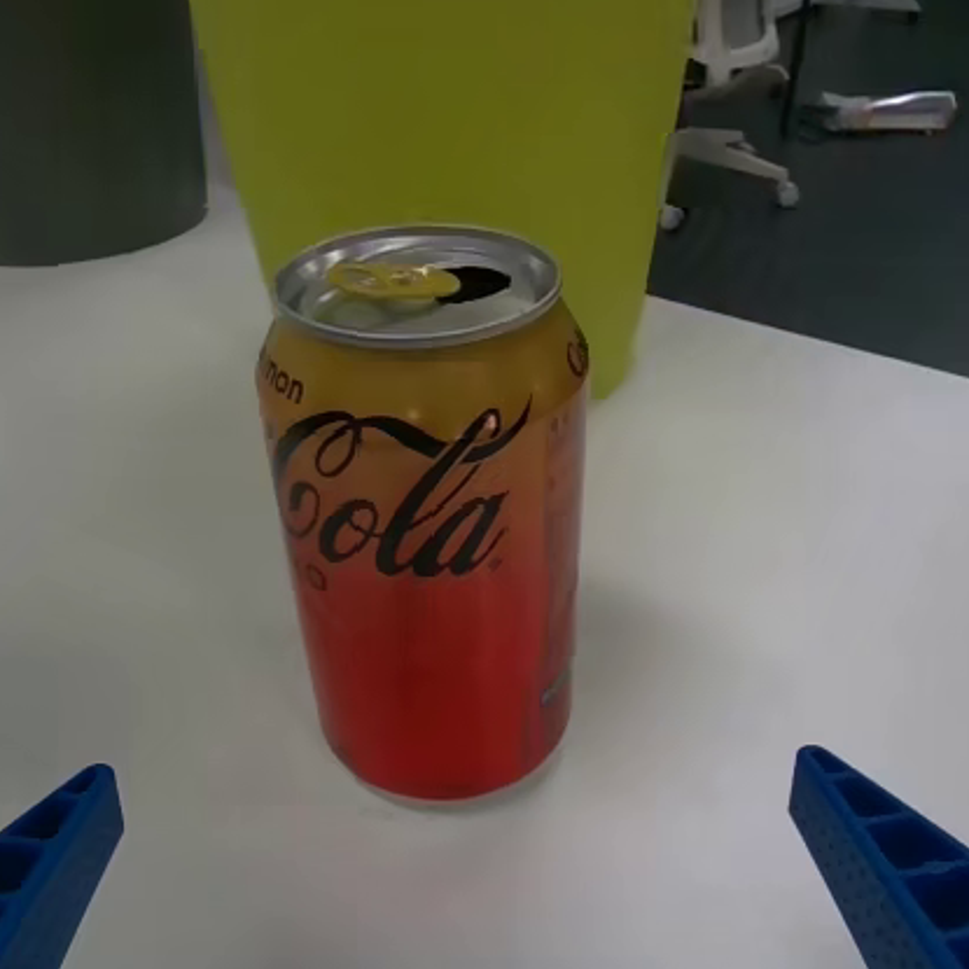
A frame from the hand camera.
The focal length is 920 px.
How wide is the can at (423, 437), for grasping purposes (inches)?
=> 2.4
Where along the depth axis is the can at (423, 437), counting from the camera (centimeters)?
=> 16.1
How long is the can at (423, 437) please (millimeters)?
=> 133
